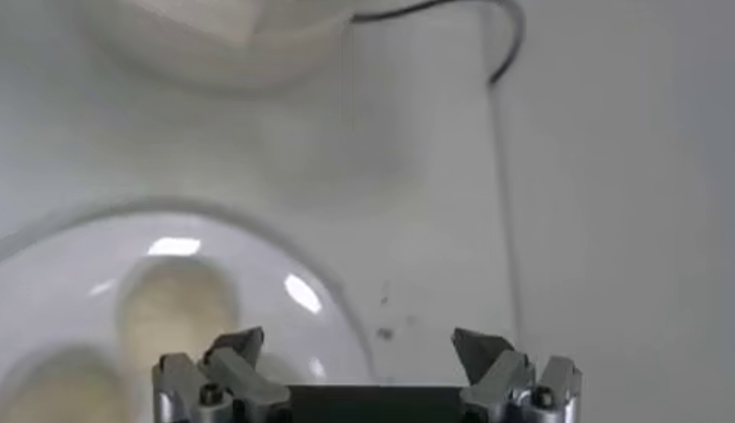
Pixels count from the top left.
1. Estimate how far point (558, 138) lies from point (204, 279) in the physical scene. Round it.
roughly 0.37 metres
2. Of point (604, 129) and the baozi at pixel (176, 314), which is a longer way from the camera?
point (604, 129)
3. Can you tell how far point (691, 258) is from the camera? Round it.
roughly 0.38 metres
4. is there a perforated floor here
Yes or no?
no
